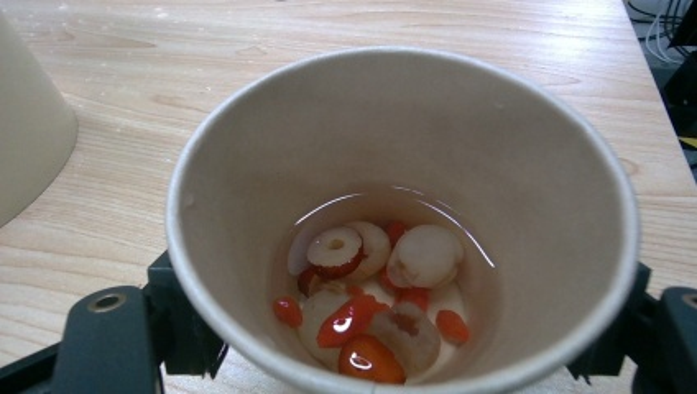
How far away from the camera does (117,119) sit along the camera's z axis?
20.4 centimetres

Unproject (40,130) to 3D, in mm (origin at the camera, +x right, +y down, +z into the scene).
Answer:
(-148, -32, 171)

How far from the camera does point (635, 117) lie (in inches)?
7.04

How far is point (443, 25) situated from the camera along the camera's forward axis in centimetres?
24.5

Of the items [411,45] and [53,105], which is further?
[411,45]

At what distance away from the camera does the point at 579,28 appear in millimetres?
232

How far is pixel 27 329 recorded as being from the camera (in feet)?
0.433

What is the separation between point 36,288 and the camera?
14.2cm

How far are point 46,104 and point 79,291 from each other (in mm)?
102

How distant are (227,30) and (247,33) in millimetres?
16

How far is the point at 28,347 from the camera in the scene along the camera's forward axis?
128 millimetres

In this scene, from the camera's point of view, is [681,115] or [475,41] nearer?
[475,41]

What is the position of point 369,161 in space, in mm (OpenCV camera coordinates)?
(7, -11, 117)

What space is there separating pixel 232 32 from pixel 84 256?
182mm

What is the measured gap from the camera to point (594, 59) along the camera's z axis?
210 mm

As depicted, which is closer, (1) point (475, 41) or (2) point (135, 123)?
(2) point (135, 123)

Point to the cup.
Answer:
[403, 222]

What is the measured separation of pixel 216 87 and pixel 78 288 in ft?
0.428
